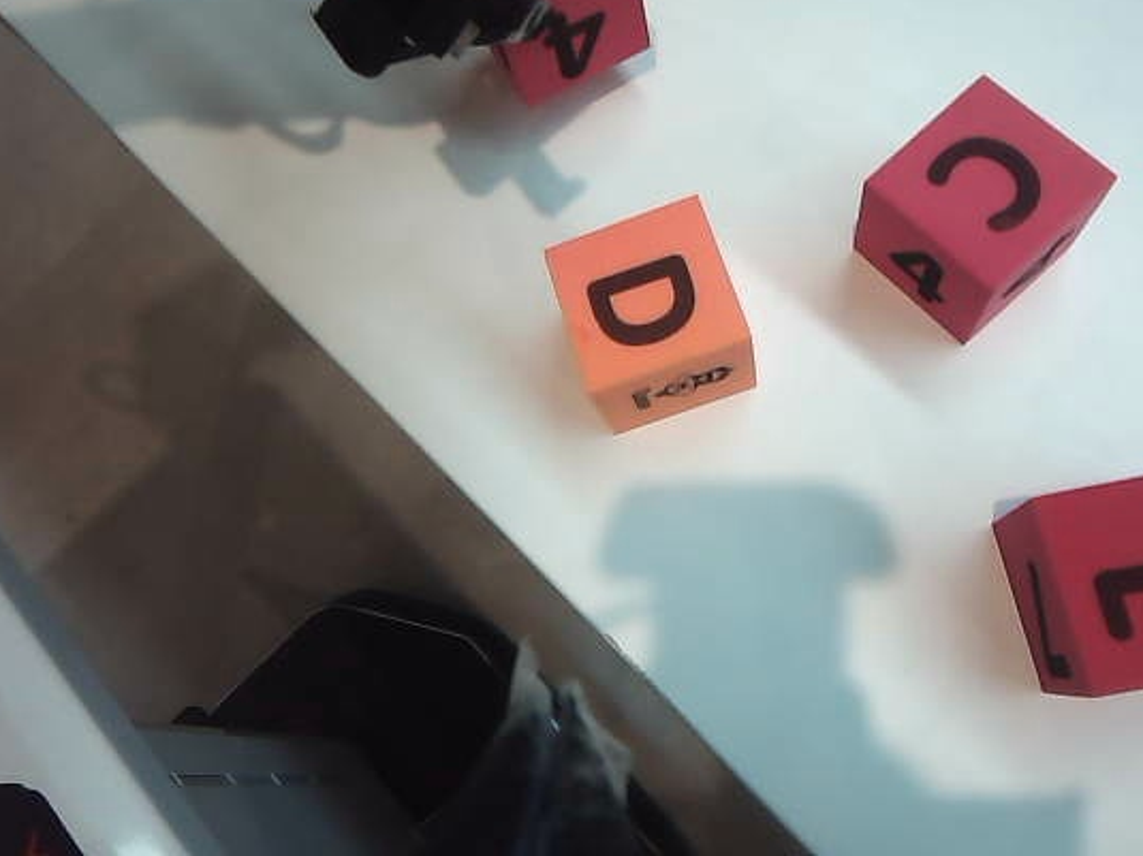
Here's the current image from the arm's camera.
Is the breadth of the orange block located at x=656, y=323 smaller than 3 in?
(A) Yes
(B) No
(A)
